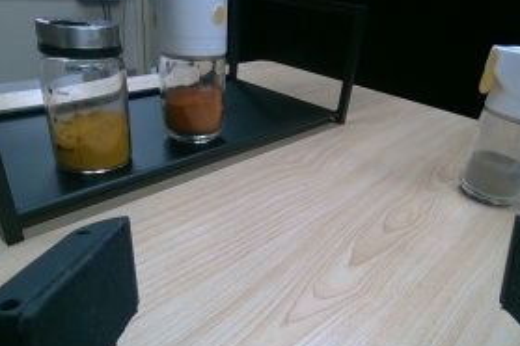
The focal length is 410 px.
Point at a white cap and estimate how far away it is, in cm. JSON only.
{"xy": [191, 10], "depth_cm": 34.2}
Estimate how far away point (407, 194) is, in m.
0.387
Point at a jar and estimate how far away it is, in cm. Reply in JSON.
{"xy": [81, 64], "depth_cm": 29.1}
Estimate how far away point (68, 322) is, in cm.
7.0
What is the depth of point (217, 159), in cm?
40.3
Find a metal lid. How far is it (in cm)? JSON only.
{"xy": [69, 36], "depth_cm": 27.9}
